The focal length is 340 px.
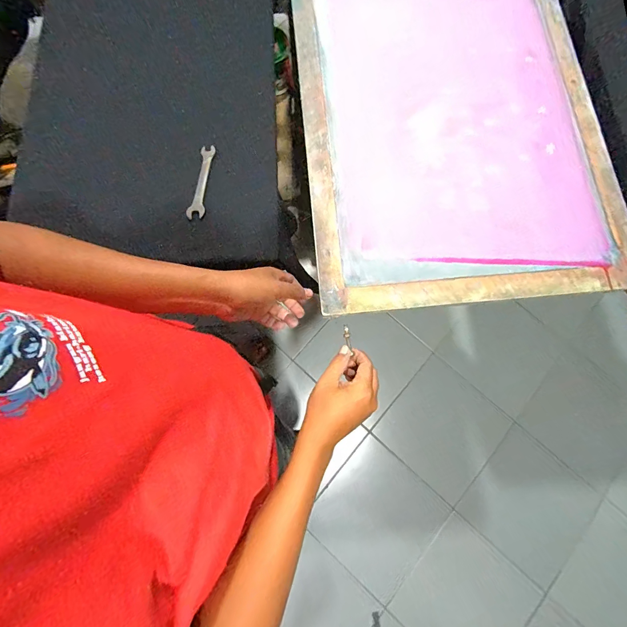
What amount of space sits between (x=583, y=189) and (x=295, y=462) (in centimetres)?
56.7

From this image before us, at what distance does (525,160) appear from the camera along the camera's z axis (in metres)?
0.51

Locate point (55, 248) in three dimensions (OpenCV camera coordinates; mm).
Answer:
(-256, -67, 346)

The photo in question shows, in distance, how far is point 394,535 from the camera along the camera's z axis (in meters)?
1.36

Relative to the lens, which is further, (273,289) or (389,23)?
(389,23)

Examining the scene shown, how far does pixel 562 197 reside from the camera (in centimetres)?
49.9

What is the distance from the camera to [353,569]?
1.35m

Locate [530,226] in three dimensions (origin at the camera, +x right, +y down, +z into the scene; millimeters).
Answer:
(321, -131, 491)

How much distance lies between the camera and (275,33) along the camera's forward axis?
75.4 centimetres

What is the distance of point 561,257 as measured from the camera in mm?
478

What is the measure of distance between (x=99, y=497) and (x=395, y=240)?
1.391 feet

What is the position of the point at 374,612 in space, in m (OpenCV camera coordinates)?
(0.213, 1.022, 1.254)

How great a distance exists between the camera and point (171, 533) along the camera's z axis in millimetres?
252

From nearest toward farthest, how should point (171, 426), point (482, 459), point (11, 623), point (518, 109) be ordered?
point (11, 623), point (171, 426), point (518, 109), point (482, 459)

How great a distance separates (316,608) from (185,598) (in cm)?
137.8

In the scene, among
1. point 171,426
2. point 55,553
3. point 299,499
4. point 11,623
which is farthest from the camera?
point 299,499

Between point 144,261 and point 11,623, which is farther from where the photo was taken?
point 144,261

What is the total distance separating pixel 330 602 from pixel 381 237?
142.2cm

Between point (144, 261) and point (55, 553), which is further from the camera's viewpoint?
point (144, 261)

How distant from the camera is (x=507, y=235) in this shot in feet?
1.59

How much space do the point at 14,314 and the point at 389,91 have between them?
1.835 feet

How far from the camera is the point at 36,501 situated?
0.575ft

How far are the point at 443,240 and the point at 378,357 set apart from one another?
103.4cm
